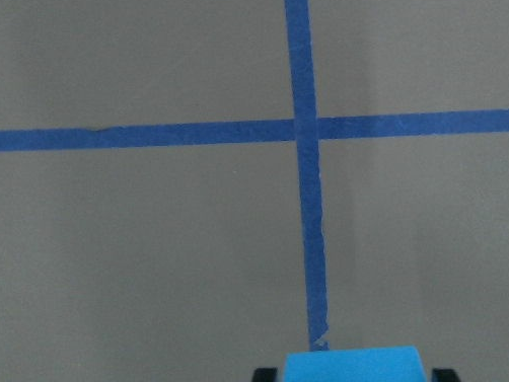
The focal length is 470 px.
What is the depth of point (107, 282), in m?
0.220
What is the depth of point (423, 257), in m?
0.212
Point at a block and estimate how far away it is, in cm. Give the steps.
Location: (350, 363)
Edge pixels: (285, 363), (422, 363)
Size in pixels = 422 - 285 = 137 px
True size ≈ 4.3 cm
Distance from the camera = focal length * true size / size in pixels = 470 * 4.3 / 137 = 14.8 cm
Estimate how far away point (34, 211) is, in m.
0.215
